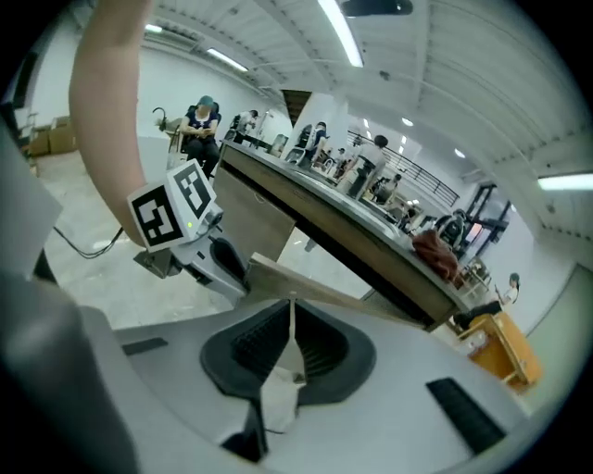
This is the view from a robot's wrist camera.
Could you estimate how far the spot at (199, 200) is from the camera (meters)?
approx. 0.142 meters
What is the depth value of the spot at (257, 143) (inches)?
approx. 125.6 inches
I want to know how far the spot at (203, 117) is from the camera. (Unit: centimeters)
approx. 132.2 centimeters
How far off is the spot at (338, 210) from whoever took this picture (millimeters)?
approx. 259 millimeters
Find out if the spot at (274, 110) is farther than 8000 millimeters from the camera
no
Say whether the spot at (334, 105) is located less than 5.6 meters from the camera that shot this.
yes
